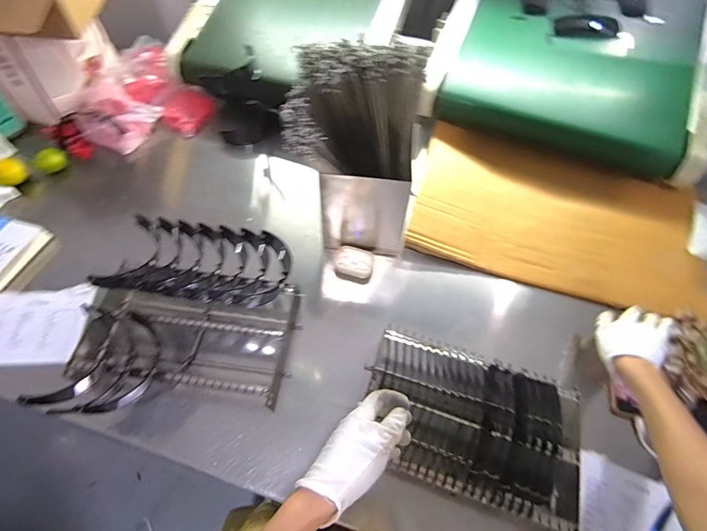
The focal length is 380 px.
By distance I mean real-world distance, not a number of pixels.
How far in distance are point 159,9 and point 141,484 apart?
1.501 metres

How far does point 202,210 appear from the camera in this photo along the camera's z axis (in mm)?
824

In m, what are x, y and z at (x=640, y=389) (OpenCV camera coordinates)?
(0.382, 0.165, 0.507)

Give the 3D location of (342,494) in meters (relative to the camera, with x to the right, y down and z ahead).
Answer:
(-0.009, 0.192, 0.321)

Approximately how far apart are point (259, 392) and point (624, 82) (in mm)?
946

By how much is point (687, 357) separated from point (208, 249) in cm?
84.1

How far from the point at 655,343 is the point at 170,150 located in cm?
116.5

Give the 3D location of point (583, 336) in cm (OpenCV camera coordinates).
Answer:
(43.9, 13.5, 72.9)

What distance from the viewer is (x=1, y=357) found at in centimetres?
62.4

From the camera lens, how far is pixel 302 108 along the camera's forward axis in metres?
0.544

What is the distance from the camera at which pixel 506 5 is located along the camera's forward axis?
920 millimetres

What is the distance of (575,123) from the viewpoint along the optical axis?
88.9 centimetres

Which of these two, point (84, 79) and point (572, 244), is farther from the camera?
point (84, 79)

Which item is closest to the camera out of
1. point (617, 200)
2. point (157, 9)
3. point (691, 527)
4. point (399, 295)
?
point (691, 527)

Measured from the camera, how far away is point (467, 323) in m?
0.750

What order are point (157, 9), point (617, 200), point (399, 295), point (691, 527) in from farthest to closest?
1. point (157, 9)
2. point (617, 200)
3. point (399, 295)
4. point (691, 527)

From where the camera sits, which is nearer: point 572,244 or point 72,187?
point 572,244

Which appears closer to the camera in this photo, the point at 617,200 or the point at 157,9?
the point at 617,200

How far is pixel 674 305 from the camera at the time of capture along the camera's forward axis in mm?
730

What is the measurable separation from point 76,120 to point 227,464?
0.837 meters

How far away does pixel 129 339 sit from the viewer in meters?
0.606

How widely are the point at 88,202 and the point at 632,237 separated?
1203 millimetres

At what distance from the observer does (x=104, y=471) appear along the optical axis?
48.67 inches
